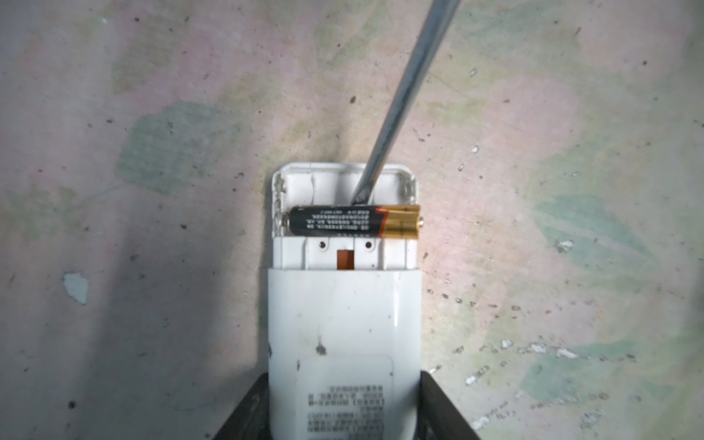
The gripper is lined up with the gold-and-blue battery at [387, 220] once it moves 1.5 centimetres to the right and 5.7 centimetres up.
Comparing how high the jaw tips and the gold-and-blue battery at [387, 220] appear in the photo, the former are lower.
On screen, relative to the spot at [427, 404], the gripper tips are higher.
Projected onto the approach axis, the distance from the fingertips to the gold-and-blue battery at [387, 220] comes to 1.3 centimetres.
